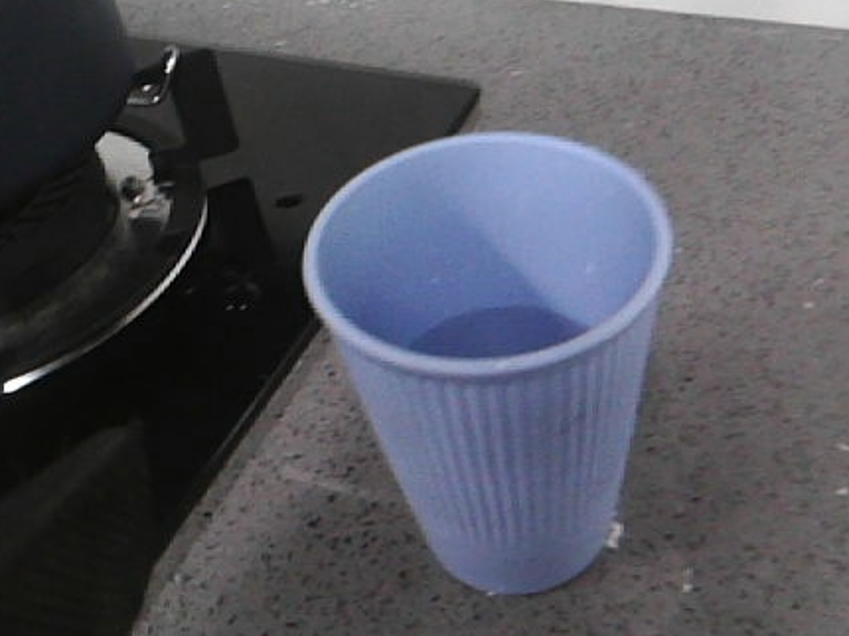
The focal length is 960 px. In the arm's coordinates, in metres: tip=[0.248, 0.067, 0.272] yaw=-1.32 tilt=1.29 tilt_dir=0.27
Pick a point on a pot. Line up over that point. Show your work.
Pot: pixel (4, 68)
Where the gripper would land: below the image
Error right in the image ≈ -0.149 m
Error up in the image ≈ 0.188 m
Image right, in the arm's axes = (cos(yaw), sin(yaw)) = (cos(-1.32), sin(-1.32)) = (0.248, -0.969)
Image up, in the arm's axes = (-sin(yaw), cos(yaw)) = (0.969, 0.248)
Move = error right * image right + error up * image up = -0.149 * (0.248, -0.969) + 0.188 * (0.969, 0.248) = (0.145, 0.191) m
New position = tip + move = (0.248, 0.067) + (0.145, 0.191) = (0.393, 0.258) m
Distance to move = sqrt(0.145^2 + 0.191^2) = 0.240 m
Already lined up (within 0.02 m)? 0.240 >= 0.02, so no
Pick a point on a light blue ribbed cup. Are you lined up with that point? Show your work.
Light blue ribbed cup: pixel (488, 267)
Where the gripper would land: below the image
Error right in the image ≈ -0.011 m
Error up in the image ≈ 0.128 m
Image right, in the arm's axes = (cos(yaw), sin(yaw)) = (cos(-1.32), sin(-1.32)) = (0.248, -0.969)
Image up, in the arm's axes = (-sin(yaw), cos(yaw)) = (0.969, 0.248)
Move = error right * image right + error up * image up = -0.011 * (0.248, -0.969) + 0.128 * (0.969, 0.248) = (0.121, 0.042) m
New position = tip + move = (0.248, 0.067) + (0.121, 0.042) = (0.369, 0.109) m
Distance to move = sqrt(0.121^2 + 0.042^2) = 0.128 m
Lined up (within 0.02 m)? 0.128 >= 0.02, so no
